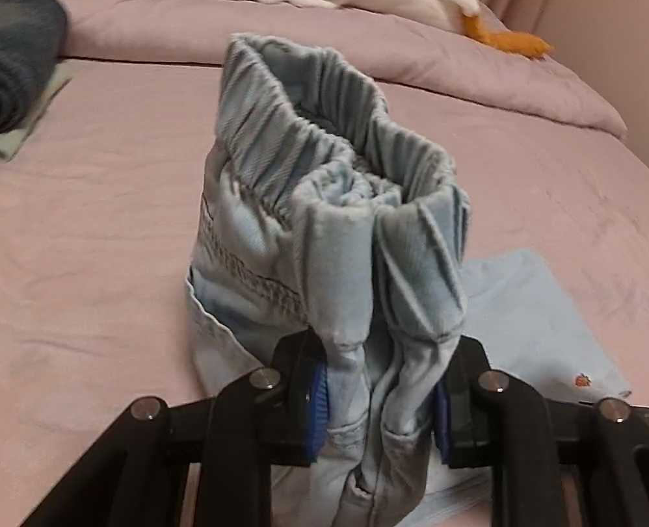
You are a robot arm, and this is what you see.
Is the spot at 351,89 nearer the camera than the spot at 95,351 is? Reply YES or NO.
YES
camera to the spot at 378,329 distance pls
0.093m
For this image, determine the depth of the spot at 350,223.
0.078m
